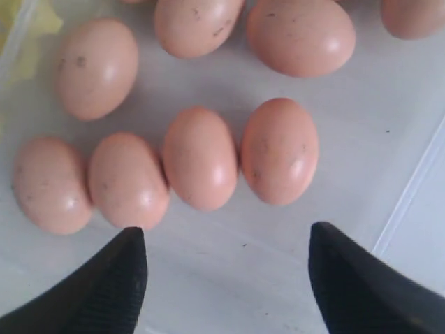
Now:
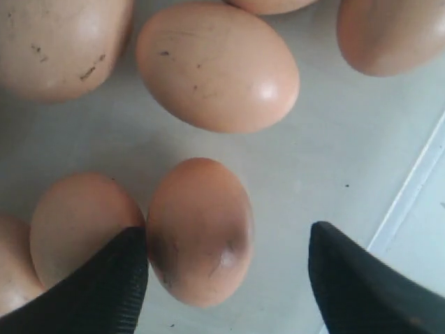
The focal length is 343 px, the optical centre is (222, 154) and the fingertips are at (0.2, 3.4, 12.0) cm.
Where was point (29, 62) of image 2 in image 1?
[189, 20]
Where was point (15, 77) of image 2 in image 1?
[176, 31]
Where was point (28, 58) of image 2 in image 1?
[189, 17]
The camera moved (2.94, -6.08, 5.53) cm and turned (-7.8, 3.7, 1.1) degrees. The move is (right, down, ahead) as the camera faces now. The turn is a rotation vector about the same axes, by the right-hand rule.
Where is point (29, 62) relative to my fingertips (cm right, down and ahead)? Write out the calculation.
Match in image 1: (189, 20)
Lens distortion: small
Without the rotation = (189, 20) rotated by (7.8, -3.7, -1.1) degrees = (160, -38)
Parallax in x = 160 - 29 = 131 px
Pixels from centre = 160 - 222 = -62 px
Depth = (focal length * move right - pixels from centre * move ahead) / parallax = (343 * 2.94 - (-62) * 5.53) / 131 = (1008.42 - (-342.86)) / 131 = 1351.28 / 131 = 10.3 cm
Right of the camera = (x - centre x) * depth / focal length = (29 - 222) * 10.3 / 343 = -5.8 cm
Down from the camera = (y - centre y) * depth / focal length = (62 - 154) * 10.3 / 343 = -2.8 cm
Offset = (right, down, depth) - fingertips = (-5.8, -2.8, 10.3) - (0.2, 3.4, 12.0) = (-6.0, -6.2, -1.7) cm
Would closing now pinch that exact spot? no
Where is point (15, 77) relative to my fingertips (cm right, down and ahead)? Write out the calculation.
Match in image 1: (176, 31)
Lens distortion: small
Without the rotation = (176, 31) rotated by (7.8, -3.7, -1.1) degrees = (147, -25)
Parallax in x = 147 - 15 = 132 px
Pixels from centre = 147 - 222 = -75 px
Depth = (focal length * move right - pixels from centre * move ahead) / parallax = (343 * 2.94 - (-75) * 5.53) / 132 = (1008.42 - (-414.75)) / 132 = 1423.17 / 132 = 10.8 cm
Right of the camera = (x - centre x) * depth / focal length = (15 - 222) * 10.8 / 343 = -6.5 cm
Down from the camera = (y - centre y) * depth / focal length = (77 - 154) * 10.8 / 343 = -2.4 cm
Offset = (right, down, depth) - fingertips = (-6.5, -2.4, 10.8) - (0.2, 3.4, 12.0) = (-6.7, -5.8, -1.2) cm
Would closing now pinch that exact spot? no
